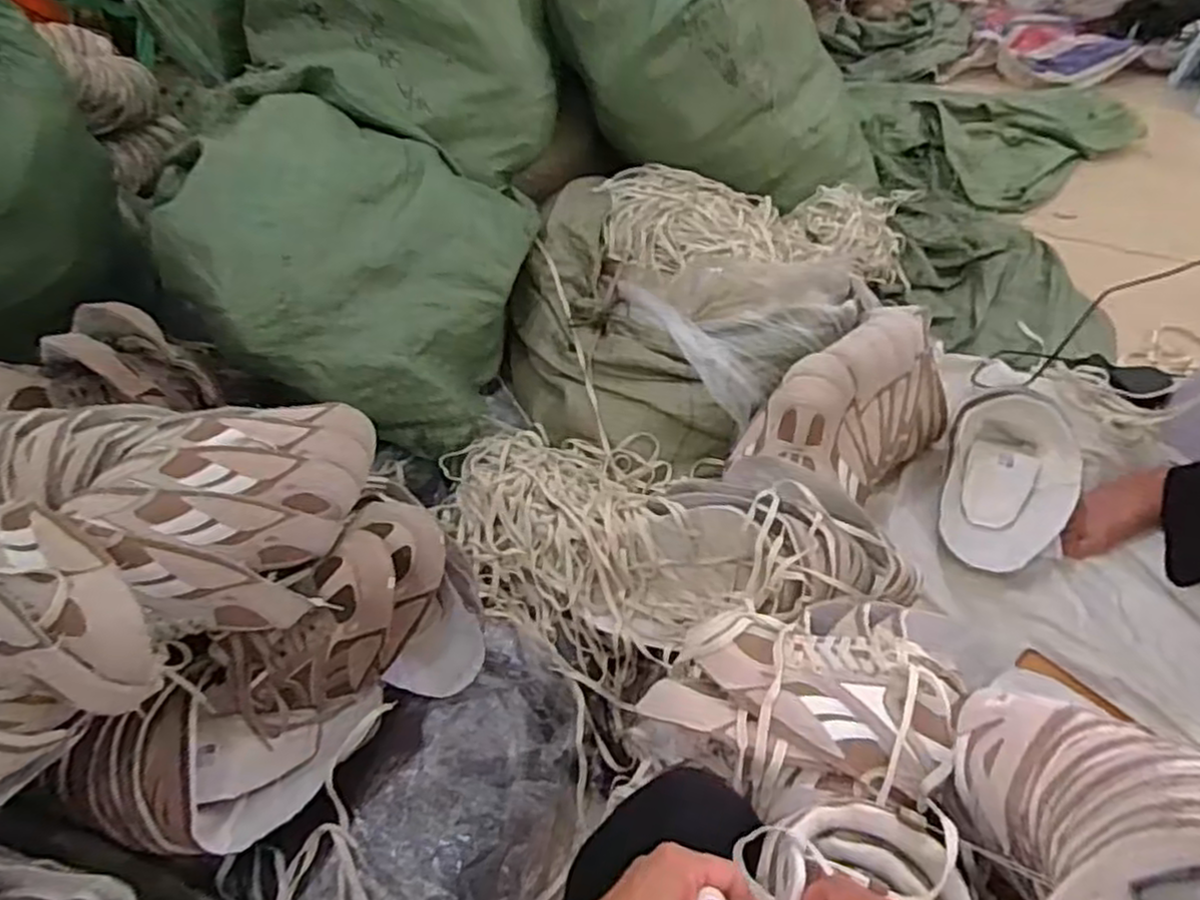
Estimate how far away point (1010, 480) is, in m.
0.970
